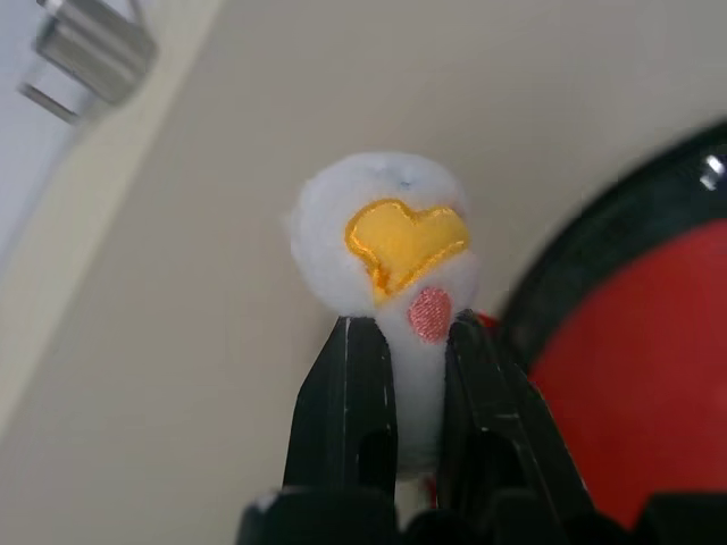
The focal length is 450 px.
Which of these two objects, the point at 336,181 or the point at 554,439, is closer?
the point at 554,439

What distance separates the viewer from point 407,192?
0.091 m

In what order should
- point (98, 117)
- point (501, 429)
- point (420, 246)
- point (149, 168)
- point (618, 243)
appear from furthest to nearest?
point (98, 117) > point (149, 168) > point (618, 243) > point (420, 246) > point (501, 429)

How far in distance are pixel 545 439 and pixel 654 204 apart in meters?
0.097

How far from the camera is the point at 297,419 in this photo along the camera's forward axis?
0.066 metres

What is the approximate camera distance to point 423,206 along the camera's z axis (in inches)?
3.56

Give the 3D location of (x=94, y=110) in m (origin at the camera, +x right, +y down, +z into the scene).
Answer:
(-0.319, -0.196, 0.521)

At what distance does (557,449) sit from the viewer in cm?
6.3

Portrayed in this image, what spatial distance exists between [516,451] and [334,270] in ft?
0.148

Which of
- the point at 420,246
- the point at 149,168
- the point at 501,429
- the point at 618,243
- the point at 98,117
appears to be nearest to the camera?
the point at 501,429

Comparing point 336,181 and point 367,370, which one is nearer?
point 367,370

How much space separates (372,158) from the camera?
95mm

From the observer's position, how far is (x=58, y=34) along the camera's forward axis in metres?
0.415

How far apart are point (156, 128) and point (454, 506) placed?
0.440 meters

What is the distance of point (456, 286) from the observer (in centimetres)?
8.4

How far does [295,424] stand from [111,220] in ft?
1.317

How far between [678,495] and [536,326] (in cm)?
8.8

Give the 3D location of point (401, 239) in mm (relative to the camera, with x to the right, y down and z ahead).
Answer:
(7, -7, 86)

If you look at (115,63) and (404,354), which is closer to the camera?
(404,354)

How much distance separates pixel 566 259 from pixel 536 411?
0.278 ft

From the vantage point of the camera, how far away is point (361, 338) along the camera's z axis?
0.253 ft

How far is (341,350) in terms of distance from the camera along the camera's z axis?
0.245 feet

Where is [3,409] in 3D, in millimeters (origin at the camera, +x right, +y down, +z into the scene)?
(-311, 113, 381)
